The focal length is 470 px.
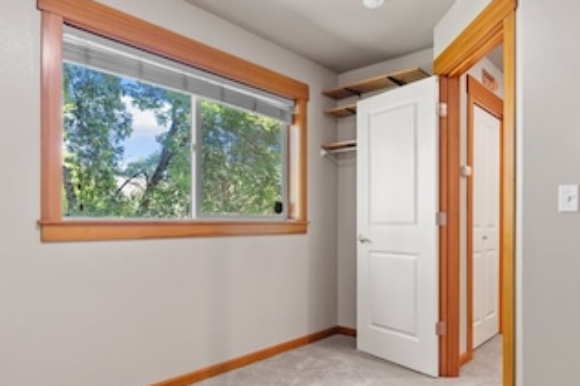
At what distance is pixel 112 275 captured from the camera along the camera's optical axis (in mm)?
2475

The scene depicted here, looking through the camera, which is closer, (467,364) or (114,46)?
(114,46)

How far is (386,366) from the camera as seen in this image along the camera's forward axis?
3119 mm

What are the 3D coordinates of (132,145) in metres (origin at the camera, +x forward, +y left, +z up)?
(2.79, 0.91, 0.26)

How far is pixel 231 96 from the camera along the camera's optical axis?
3.29 m

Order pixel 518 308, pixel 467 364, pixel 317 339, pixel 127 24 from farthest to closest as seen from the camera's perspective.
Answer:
pixel 317 339 → pixel 467 364 → pixel 127 24 → pixel 518 308

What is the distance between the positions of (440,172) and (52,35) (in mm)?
2287

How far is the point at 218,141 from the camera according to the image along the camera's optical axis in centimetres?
329

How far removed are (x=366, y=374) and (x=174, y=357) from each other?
123 cm

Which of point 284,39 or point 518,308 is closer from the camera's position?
point 518,308

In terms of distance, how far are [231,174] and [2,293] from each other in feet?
5.42

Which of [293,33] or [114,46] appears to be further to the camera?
[293,33]

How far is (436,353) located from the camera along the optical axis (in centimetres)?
289

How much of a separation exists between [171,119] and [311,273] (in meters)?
1.65

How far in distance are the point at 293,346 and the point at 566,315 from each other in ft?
7.04

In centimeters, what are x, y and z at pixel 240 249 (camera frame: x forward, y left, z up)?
(320, 34, -40)

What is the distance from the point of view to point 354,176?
4026 millimetres

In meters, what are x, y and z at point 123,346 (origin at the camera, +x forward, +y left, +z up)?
(2.48, 0.89, -0.84)

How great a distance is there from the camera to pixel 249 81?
3.32 m

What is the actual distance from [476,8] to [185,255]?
2144 mm

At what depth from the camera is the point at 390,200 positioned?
3.32m

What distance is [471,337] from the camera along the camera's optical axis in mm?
3343

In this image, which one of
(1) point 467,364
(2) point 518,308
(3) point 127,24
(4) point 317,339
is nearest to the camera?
(2) point 518,308
